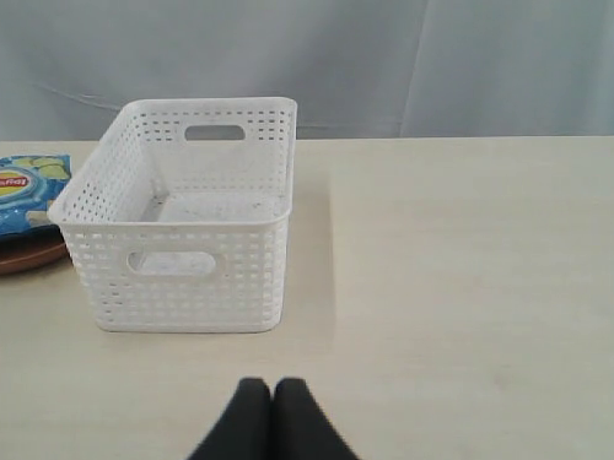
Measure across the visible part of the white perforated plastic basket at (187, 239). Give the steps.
Real span ≈ 14.2 cm
Edges: (49, 215), (289, 215)
Apparent span = 289 - 49 = 240 px
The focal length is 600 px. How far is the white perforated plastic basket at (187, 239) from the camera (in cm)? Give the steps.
Depth = focal length × real span / apparent span = 600 × 14.2 / 240 = 35.5 cm
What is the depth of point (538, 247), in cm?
47.2
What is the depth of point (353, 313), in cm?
41.4
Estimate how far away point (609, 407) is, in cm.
33.7
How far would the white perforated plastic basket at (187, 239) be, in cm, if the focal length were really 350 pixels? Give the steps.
Depth = focal length × real span / apparent span = 350 × 14.2 / 240 = 20.7 cm
